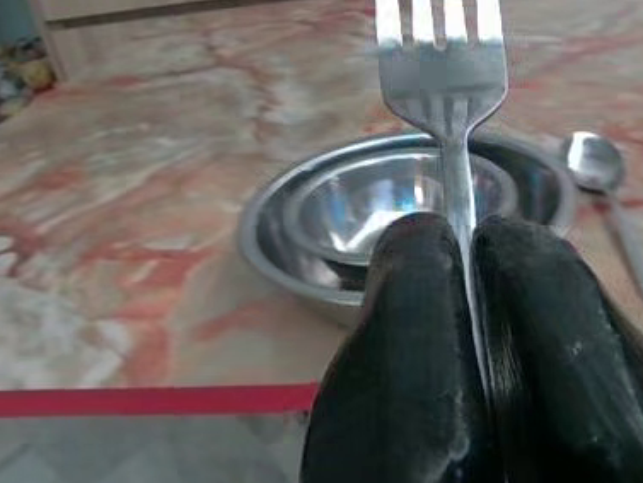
Which sits closer to the camera, the point at (260,343) or the fork at (444,81), in this frame?
[a] the point at (260,343) [b] the fork at (444,81)
Answer:
[b] the fork at (444,81)
Find the depth of the spoon at (608,190).
[a] 1.455m [b] 0.771m [c] 0.409m
Answer:
[c] 0.409m
What distance is the point at (191,287) from the camera at?
[a] 0.410m [b] 0.761m
Answer:
[a] 0.410m
Which has the lower depth value, the point at (451,77) or the point at (273,231)?
[a] the point at (451,77) [b] the point at (273,231)
Answer:
[a] the point at (451,77)
Please tell me the depth of the point at (461,164) as seen from the camera.
[a] 0.117m [b] 0.061m
Answer:
[a] 0.117m
As seen in the photo, which lies farther from the camera: the point at (526,297) or the point at (287,14)?
[a] the point at (287,14) [b] the point at (526,297)
Answer:
[a] the point at (287,14)
